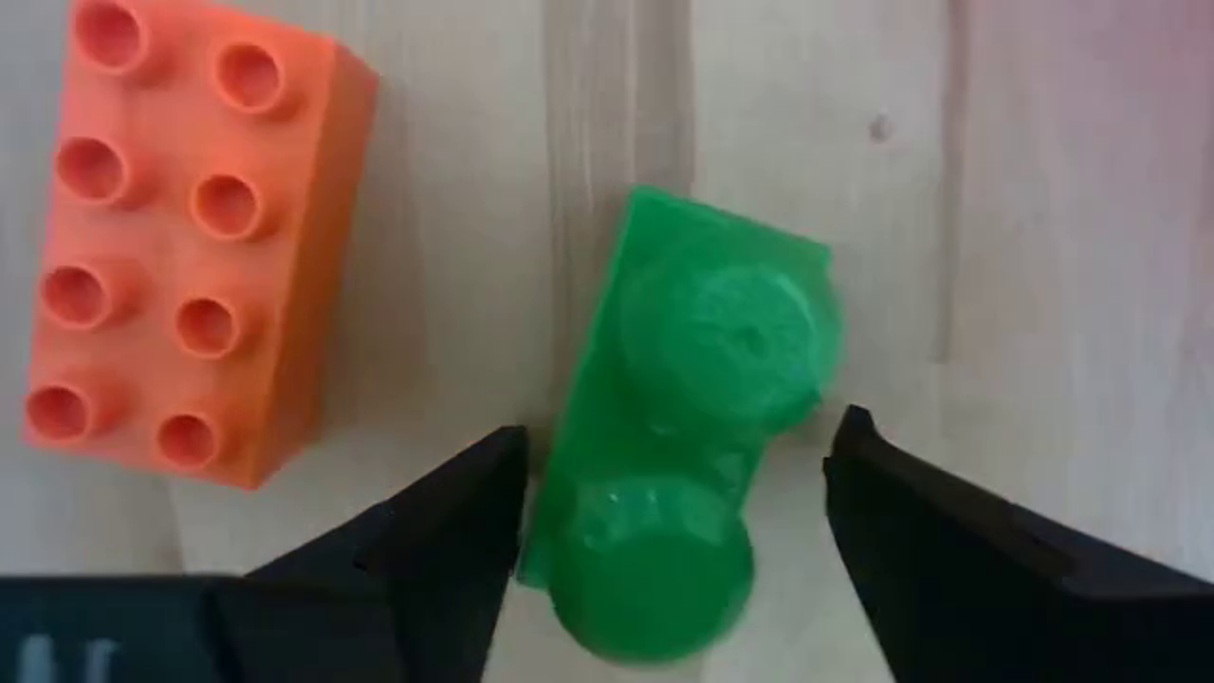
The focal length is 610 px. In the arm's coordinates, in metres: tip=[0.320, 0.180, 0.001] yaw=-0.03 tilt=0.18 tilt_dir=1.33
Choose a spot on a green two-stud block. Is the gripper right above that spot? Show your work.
Green two-stud block: pixel (693, 380)
Going straight down, the gripper lands at: (669, 448)
Offset right in the picture ≈ -0.002 m
Offset up in the picture ≈ 0.020 m
Picture right, in the arm's axes = (cos(yaw), sin(yaw)) = (cos(-0.03), sin(-0.03)) = (1.000, -0.030)
Picture up, in the arm's axes = (-sin(yaw), cos(yaw)) = (0.030, 1.000)
Move = offset right × picture right + offset up × picture up = -0.002 × (1.000, -0.030) + 0.020 × (0.030, 1.000) = (-0.001, 0.020) m
New position = tip + move = (0.320, 0.180) + (-0.001, 0.020) = (0.319, 0.200) m
Distance to move = √((-0.001)² + 0.020²) = 0.02002 m
Lined up (within 0.02 m)? 0.02002 ≥ 0.02, so no
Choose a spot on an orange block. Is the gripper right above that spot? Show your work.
Orange block: pixel (181, 266)
Going straight down, the gripper lands at: (669, 448)
Offset right in the picture ≈ -0.070 m
Offset up in the picture ≈ 0.033 m
Picture right, in the arm's axes = (cos(yaw), sin(yaw)) = (cos(-0.03), sin(-0.03)) = (1.000, -0.030)
Picture up, in the arm's axes = (-sin(yaw), cos(yaw)) = (0.030, 1.000)
Move = offset right × picture right + offset up × picture up = -0.070 × (1.000, -0.030) + 0.033 × (0.030, 1.000) = (-0.069, 0.035) m
New position = tip + move = (0.320, 0.180) + (-0.069, 0.035) = (0.251, 0.215) m
Distance to move = √((-0.069)² + 0.035²) = 0.077 m
Lined up (within 0.02 m)? 0.077 ≥ 0.02, so no
